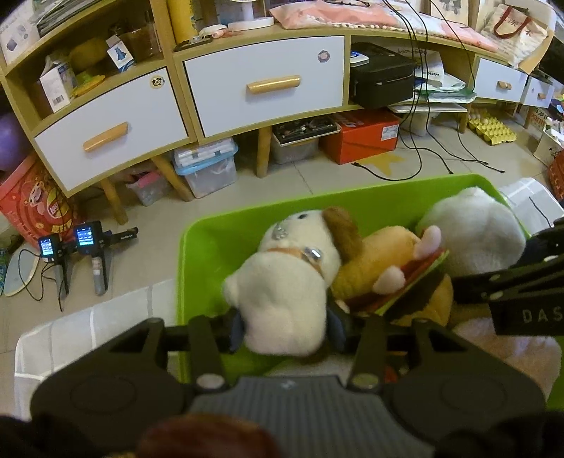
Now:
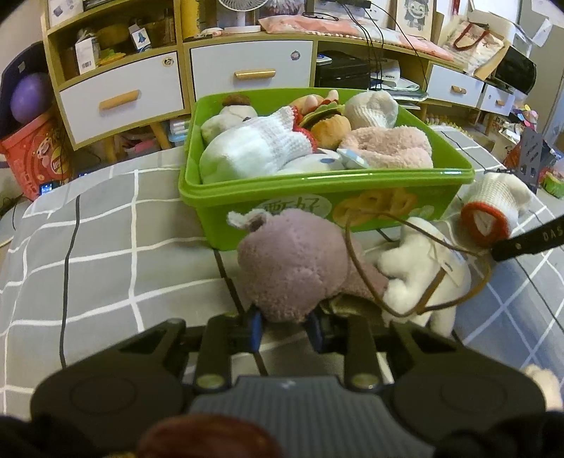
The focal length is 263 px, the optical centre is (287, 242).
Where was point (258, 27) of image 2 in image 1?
[271, 20]
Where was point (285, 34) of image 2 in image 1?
[307, 29]
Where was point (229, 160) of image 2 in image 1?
out of view
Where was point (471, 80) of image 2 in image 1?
[516, 73]
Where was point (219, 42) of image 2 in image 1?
[221, 47]
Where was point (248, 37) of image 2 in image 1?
[259, 36]
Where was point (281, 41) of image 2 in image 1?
[304, 39]
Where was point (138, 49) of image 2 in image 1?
[119, 69]
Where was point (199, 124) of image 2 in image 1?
hidden
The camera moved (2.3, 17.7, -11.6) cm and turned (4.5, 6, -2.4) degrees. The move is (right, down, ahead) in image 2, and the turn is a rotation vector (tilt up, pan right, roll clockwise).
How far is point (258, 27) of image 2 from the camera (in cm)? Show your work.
In image 1: (271, 20)
Lens distortion: too large to triangulate
Estimated depth ≈ 67.0 cm
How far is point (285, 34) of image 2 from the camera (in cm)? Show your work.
In image 1: (307, 29)
Lens distortion: too large to triangulate
Estimated depth ≈ 59.6 cm
